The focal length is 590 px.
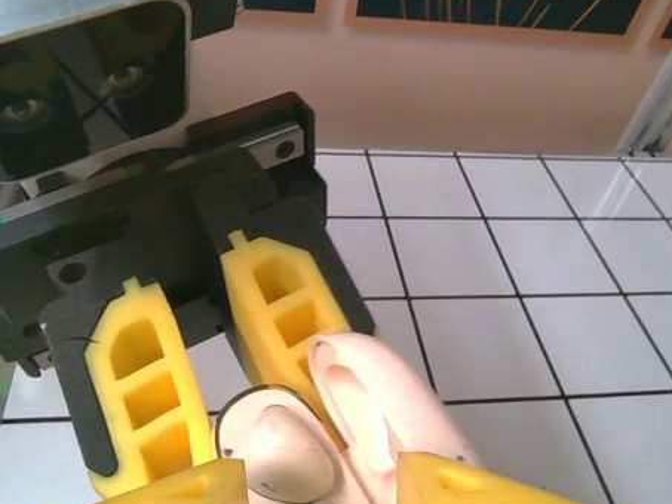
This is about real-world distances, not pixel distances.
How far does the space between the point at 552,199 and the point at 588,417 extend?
25.9 cm

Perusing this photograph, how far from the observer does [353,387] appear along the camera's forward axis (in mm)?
112

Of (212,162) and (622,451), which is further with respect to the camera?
(622,451)

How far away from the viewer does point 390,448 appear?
0.333ft

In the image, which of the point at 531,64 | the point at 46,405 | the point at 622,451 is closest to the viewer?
the point at 46,405

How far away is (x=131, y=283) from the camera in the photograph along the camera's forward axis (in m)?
0.124

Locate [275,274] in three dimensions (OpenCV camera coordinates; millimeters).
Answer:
(-14, 5, 136)

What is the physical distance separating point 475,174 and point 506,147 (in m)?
0.149

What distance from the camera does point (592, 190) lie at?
2.104 feet

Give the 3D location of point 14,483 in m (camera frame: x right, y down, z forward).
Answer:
(-0.196, 0.141, 0.341)

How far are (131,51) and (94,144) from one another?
2.6 centimetres

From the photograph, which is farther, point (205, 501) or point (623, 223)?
point (623, 223)

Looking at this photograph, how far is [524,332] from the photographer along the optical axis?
486 millimetres

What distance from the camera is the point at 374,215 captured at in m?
0.563

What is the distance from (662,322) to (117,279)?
51.5 centimetres

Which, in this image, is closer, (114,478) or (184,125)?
(114,478)

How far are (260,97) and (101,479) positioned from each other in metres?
0.588

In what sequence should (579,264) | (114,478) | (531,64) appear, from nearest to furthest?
1. (114,478)
2. (579,264)
3. (531,64)

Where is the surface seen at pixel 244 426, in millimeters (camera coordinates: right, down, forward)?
(-18, 33, 110)

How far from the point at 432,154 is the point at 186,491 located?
0.602 metres

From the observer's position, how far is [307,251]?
135 millimetres

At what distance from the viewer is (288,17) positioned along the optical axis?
1.971ft

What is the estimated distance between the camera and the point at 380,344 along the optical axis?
0.357 ft
